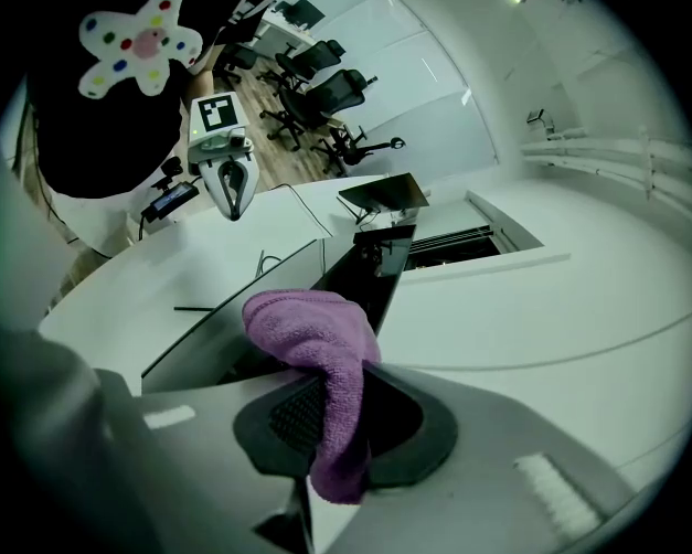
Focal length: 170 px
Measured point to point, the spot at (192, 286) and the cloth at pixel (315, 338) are 18.9 inches apart.
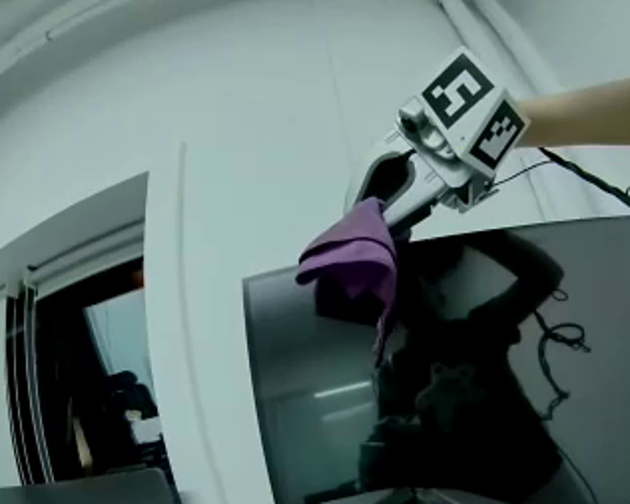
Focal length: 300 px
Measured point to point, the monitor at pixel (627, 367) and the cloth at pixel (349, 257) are 13.0 inches apart.
